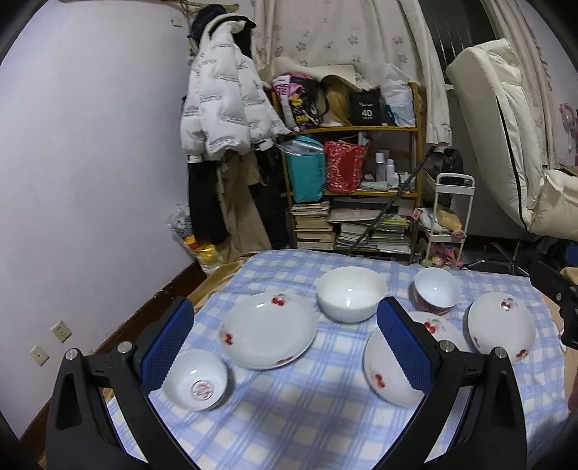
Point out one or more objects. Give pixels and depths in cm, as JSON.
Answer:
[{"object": "large white bowl", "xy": [350, 295], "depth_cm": 44.5}, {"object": "red medallion", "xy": [202, 390], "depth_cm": 28.8}, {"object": "cherry plate", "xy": [269, 331], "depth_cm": 39.6}]

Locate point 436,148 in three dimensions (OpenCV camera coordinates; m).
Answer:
(0.682, -0.394, 0.783)

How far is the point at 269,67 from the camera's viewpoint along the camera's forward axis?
101.6cm

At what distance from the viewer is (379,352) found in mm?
316

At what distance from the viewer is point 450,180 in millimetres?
703

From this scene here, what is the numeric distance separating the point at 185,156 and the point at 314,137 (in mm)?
753

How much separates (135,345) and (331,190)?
1090 millimetres

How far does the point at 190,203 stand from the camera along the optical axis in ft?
3.491

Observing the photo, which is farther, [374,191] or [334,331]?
[374,191]

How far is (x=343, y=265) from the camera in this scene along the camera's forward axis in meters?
0.560

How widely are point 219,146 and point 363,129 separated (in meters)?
0.644

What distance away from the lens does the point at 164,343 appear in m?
0.072

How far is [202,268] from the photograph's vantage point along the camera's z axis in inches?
49.63

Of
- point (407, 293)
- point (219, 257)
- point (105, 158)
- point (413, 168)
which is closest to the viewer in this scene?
point (407, 293)

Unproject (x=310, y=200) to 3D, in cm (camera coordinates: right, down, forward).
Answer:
(12.0, -17.6, 110.7)

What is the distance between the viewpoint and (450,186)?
0.701 meters

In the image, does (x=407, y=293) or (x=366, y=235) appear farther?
(x=366, y=235)

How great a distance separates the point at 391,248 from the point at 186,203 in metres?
1.195
